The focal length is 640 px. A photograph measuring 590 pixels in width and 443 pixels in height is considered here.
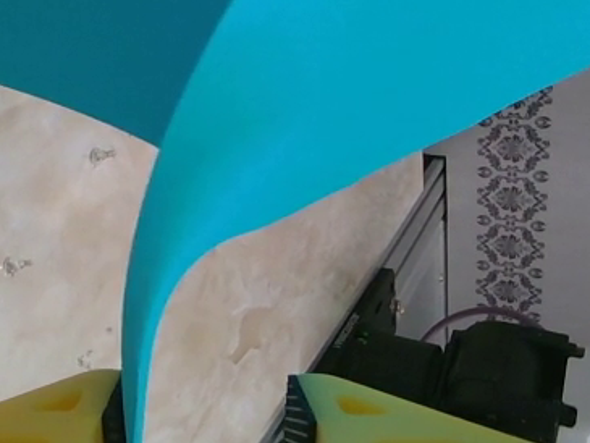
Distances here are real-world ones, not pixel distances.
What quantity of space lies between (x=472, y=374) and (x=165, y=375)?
0.23 metres

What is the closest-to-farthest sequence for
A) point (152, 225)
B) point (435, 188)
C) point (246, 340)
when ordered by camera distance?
point (152, 225) < point (246, 340) < point (435, 188)

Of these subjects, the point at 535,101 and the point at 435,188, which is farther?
the point at 435,188

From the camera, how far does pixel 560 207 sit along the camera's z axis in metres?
0.71

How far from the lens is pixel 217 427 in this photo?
0.34 metres

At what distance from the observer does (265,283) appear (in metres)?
0.37

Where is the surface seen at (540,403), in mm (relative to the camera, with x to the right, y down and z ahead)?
(147, 109, 418)

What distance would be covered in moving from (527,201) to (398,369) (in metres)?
0.34

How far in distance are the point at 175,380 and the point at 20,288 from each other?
112mm

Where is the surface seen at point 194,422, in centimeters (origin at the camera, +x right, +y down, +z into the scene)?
(-5.0, 10.0, 32.1)

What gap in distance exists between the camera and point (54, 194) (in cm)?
21.4

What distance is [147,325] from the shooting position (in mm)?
86

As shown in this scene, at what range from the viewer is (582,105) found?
65.6 cm

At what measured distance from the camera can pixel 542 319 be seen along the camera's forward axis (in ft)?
2.58

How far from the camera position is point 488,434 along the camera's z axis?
7.7cm

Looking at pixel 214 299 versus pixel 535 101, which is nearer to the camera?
pixel 214 299

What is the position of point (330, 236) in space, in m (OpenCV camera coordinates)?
(0.024, 0.010, 0.457)

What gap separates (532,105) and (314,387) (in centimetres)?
64.8

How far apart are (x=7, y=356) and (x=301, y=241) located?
0.23 m

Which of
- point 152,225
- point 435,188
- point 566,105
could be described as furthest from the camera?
point 435,188

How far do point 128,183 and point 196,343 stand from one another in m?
0.10

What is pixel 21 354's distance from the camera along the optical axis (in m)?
0.21
